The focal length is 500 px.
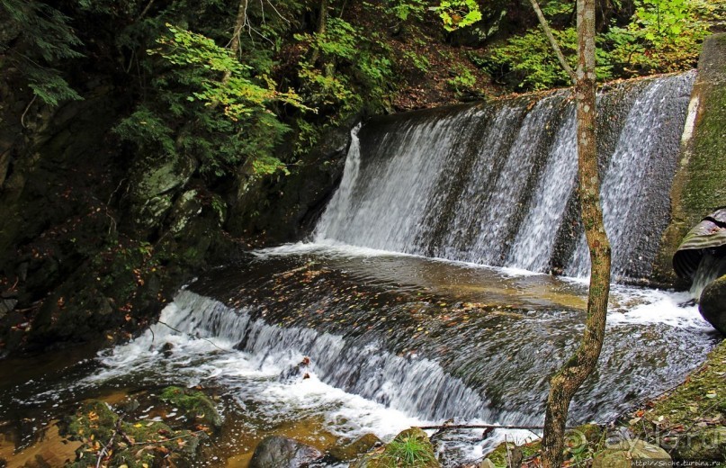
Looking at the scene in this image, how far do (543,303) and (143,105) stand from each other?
20.8 feet

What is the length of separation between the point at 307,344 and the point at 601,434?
12.1ft

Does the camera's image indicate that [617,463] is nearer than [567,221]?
Yes

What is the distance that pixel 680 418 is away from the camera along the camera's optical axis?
2834 millimetres

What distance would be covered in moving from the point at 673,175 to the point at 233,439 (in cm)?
642

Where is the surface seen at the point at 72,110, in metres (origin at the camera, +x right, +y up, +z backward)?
(-4.44, 1.89, -7.72)

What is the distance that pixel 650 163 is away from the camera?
722 centimetres

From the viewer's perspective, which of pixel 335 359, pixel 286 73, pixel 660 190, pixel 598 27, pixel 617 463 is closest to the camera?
pixel 617 463

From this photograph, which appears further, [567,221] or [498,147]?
[498,147]

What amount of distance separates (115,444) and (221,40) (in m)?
7.18

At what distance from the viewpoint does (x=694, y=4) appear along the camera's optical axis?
8.91 m

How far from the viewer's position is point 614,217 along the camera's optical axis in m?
7.18

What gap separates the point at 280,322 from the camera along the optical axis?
6574mm

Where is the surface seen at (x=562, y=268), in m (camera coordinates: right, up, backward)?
(2.86, -0.50, -7.24)

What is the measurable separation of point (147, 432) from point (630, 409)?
3.92m

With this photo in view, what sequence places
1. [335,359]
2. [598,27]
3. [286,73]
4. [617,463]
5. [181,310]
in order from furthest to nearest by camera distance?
[598,27], [286,73], [181,310], [335,359], [617,463]

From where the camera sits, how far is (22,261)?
24.4 feet

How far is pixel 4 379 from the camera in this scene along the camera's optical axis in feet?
20.6

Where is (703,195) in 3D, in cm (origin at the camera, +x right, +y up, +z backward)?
(408, 46, -605)

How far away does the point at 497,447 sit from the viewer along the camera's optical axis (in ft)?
10.7

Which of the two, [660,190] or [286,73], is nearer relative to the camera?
[660,190]

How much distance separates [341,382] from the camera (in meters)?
5.38

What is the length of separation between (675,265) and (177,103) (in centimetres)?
711
